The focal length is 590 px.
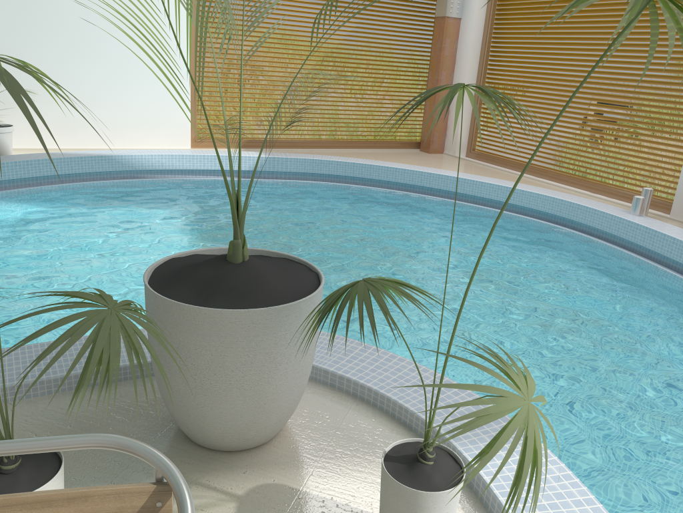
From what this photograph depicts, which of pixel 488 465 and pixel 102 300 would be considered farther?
pixel 488 465

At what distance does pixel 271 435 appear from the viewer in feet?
7.44

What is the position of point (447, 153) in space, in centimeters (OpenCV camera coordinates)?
(183, -177, 1019)

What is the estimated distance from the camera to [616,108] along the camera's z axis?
25.4ft

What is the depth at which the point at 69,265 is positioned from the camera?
4.64 metres

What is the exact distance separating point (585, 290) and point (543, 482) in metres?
3.25

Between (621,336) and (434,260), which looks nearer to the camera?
(621,336)

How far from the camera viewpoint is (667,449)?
290 centimetres

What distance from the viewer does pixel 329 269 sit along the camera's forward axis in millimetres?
5002

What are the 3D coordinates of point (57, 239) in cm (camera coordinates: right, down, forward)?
(-250, -15, 521)

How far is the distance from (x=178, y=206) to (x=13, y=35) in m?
3.16

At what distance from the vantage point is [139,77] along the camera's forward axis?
8.03m

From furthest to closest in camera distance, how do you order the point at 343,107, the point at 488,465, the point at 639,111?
the point at 343,107 > the point at 639,111 > the point at 488,465

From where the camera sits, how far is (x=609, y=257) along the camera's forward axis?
596 centimetres

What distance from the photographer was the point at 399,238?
19.8 ft

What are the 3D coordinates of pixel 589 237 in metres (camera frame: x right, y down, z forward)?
(2.78, -0.21, 6.65)

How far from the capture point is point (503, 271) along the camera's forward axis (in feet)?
17.4

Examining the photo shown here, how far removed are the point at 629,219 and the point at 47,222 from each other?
5835mm

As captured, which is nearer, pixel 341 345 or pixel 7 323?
pixel 7 323

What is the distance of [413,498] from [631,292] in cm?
410

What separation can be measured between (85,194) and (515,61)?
6.58 metres

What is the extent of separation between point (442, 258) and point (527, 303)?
1.11 meters

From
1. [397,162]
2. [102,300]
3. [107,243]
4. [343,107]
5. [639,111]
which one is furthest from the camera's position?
[343,107]
